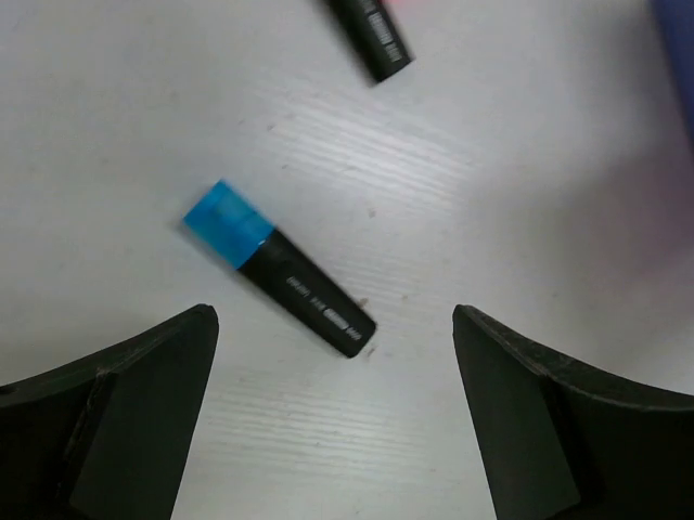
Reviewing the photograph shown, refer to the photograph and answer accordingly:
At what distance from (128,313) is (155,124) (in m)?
0.085

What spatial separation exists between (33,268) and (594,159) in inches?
12.24

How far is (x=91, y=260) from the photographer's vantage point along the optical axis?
0.181 metres

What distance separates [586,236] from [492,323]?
0.629ft

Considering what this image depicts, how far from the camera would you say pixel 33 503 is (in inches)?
2.66

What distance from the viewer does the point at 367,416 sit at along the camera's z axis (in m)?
0.230

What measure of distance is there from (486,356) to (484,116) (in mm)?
174

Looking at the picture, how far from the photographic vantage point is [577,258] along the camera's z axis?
0.270 meters

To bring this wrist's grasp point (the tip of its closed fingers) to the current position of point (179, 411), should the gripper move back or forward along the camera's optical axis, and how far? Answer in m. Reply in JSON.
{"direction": "back", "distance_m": 0.033}

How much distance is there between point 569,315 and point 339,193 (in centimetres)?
17.2

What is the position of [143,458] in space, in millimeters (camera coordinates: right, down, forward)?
(-48, 44, 97)

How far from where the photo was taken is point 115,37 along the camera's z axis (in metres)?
0.179

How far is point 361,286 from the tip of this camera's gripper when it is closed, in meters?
0.075

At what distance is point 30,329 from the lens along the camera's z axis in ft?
0.575

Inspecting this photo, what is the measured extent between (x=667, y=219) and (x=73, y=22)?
14.35 inches

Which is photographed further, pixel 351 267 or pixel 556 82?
pixel 556 82

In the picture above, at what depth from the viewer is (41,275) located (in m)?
0.175

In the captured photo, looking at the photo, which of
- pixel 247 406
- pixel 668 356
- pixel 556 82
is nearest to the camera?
pixel 247 406

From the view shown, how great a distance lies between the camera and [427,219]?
0.234 meters

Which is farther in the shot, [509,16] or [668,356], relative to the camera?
[668,356]

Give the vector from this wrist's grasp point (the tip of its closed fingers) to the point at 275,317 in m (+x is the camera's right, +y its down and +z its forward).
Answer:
(-0.031, 0.009, 0.060)

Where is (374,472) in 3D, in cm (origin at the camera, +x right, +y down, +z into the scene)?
(1.4, 11.5, 23.4)

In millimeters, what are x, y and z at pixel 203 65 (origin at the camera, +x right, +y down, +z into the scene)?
(-66, -91, 190)

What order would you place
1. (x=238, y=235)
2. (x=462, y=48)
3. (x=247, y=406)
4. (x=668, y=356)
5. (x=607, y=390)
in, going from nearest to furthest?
(x=607, y=390) → (x=238, y=235) → (x=247, y=406) → (x=462, y=48) → (x=668, y=356)

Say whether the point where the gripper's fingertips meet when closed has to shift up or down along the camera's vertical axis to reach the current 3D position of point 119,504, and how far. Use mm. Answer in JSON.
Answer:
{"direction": "down", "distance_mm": 34}

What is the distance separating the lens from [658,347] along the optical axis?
302 millimetres

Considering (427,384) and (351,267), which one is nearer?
(351,267)
